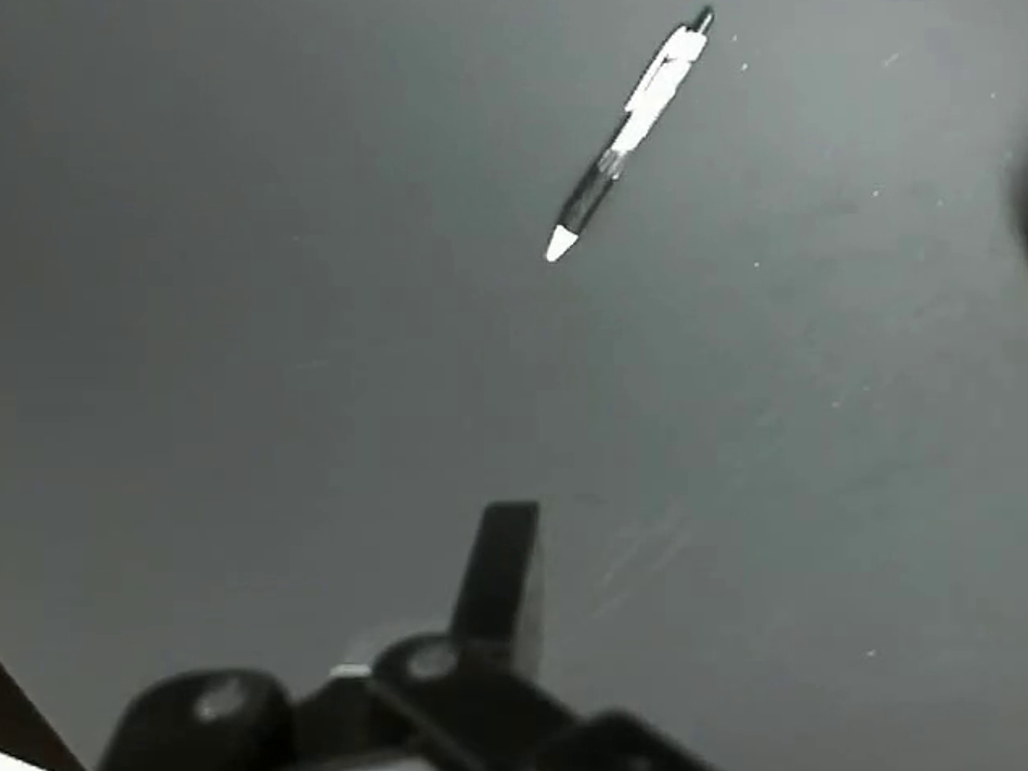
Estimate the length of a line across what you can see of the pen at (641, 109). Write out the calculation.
Real size ≈ 14.2 cm
Endpoints: (545, 260), (708, 6)
Size in the image = √((708 - 545)² + (260 - 6)²) = 302 px
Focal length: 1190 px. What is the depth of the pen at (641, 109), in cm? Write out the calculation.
Depth = focal length · real size / size in the image = 1190 · 14.2 / 302 = 56.0 cm
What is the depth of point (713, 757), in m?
0.759
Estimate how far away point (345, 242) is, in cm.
59.2
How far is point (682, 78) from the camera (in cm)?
53.0
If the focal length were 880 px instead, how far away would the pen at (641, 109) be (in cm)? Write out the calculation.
Depth = focal length · real size / size in the image = 880 · 14.2 / 302 = 41.4 cm
